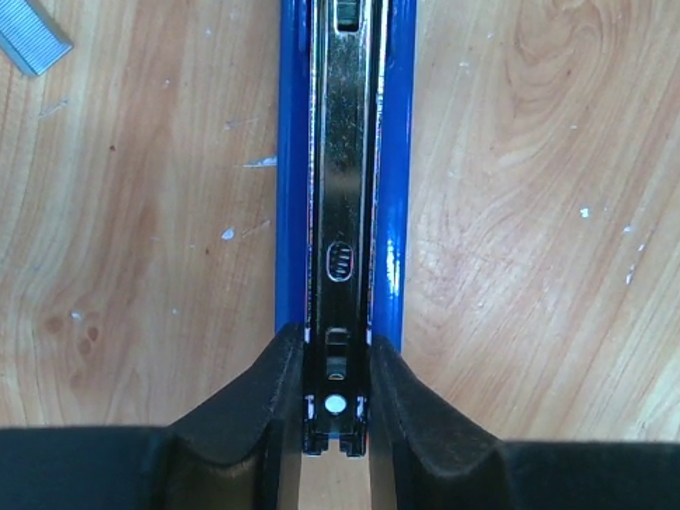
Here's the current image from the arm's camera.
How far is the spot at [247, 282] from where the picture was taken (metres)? Its depth is about 0.159 metres.
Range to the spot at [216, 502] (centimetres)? Depth: 4.7 centimetres.
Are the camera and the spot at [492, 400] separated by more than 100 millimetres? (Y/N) Y
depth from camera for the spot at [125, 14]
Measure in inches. That's 5.4 inches.
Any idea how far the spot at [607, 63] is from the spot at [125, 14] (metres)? About 0.127 metres apart.
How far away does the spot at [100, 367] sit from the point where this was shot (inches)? Estimated at 6.4 inches.
